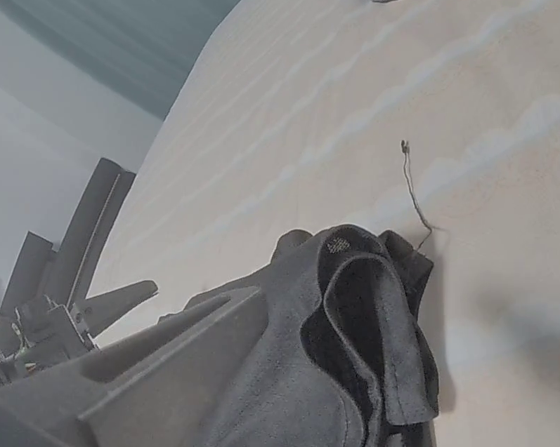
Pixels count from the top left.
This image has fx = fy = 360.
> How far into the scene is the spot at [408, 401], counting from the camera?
Around 12.7 centimetres.
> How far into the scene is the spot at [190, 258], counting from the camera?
Around 42.4 centimetres.
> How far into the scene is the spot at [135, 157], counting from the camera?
Around 260.7 centimetres.
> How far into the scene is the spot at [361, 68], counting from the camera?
Around 26.2 centimetres.
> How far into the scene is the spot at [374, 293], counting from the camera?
Around 14.6 centimetres.
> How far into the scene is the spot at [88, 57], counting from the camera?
Around 231.5 centimetres.
